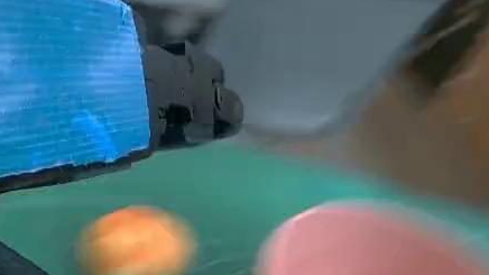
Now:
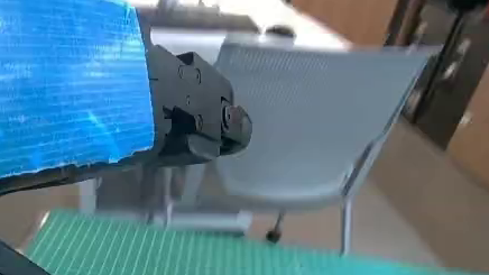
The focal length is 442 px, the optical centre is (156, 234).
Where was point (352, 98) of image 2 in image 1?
[361, 31]
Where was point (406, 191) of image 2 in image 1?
[392, 138]
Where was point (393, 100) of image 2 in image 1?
[398, 39]
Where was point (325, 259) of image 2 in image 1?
[311, 170]
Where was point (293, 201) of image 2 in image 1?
[286, 127]
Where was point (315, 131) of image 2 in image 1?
[320, 61]
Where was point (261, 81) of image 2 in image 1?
[278, 1]
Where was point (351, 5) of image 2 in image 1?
out of view
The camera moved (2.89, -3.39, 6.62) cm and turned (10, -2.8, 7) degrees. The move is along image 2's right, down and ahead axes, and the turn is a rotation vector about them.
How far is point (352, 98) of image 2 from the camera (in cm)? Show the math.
Match in image 1: (361, 31)
Lens distortion: small
With the camera's turn undone = (361, 31) rotated by (-10, 2.8, -7) degrees = (352, 92)
Shift in y = 92 - 98 = -6 px, too small to triangulate
Depth by eye ≈ 82.1 cm
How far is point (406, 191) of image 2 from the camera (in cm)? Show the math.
Match in image 1: (392, 138)
Lens distortion: small
With the camera's turn undone = (392, 138) rotated by (-10, 2.8, -7) degrees = (404, 186)
Shift in y = 186 - 191 = -5 px, too small to triangulate
Depth by eye ≈ 192.6 cm
